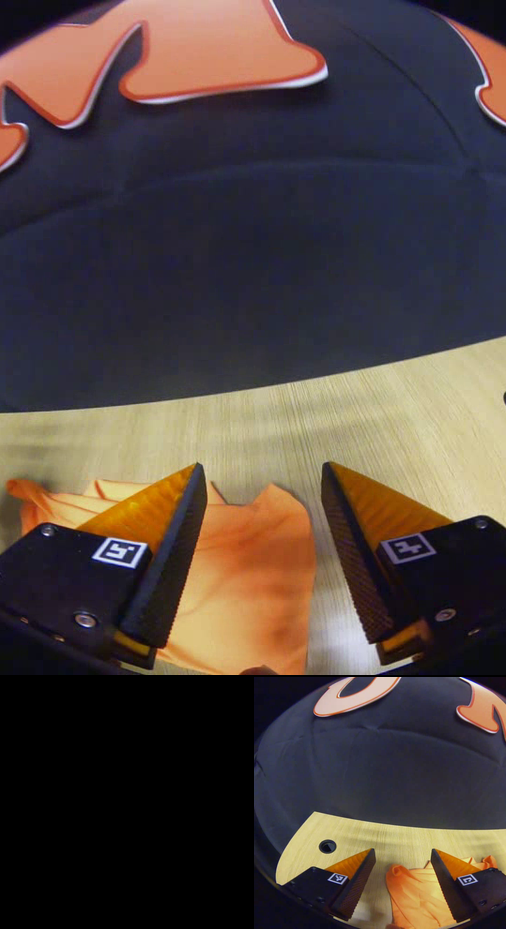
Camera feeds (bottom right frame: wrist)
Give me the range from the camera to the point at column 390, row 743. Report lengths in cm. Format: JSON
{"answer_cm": 21.2}
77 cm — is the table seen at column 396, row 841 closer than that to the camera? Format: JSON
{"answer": true}
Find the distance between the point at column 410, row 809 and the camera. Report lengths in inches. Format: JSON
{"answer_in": 12.4}
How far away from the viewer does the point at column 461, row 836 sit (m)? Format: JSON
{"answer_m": 0.317}
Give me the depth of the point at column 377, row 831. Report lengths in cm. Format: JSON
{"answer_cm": 34.8}
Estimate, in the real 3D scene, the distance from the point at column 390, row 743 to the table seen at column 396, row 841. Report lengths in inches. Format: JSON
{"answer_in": 11.7}
